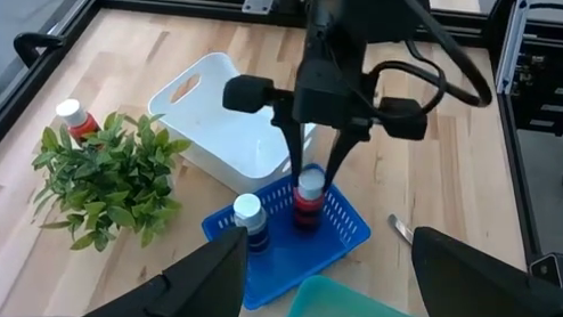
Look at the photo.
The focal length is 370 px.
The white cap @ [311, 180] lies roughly 267 mm from the fingertips.
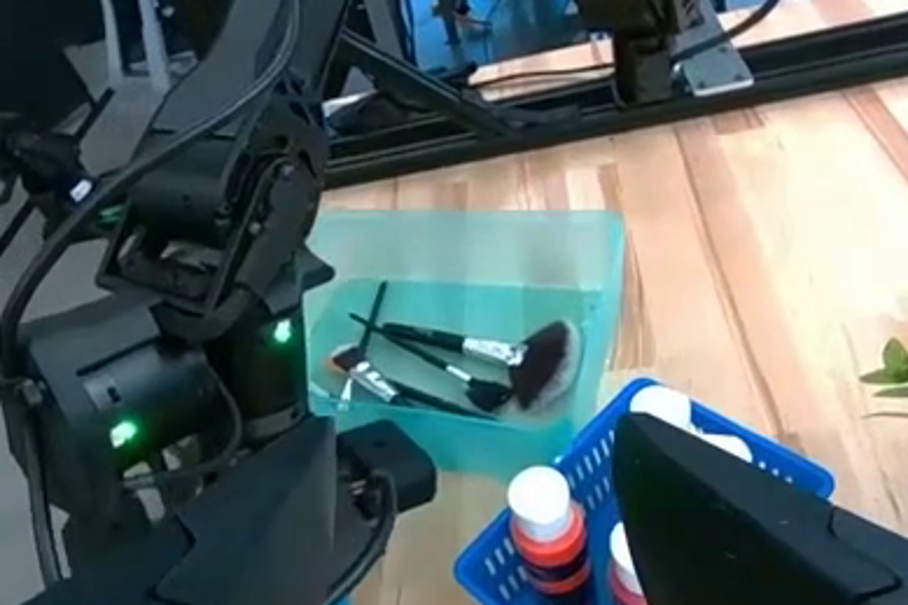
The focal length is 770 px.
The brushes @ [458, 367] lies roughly 427 mm from the fingertips.
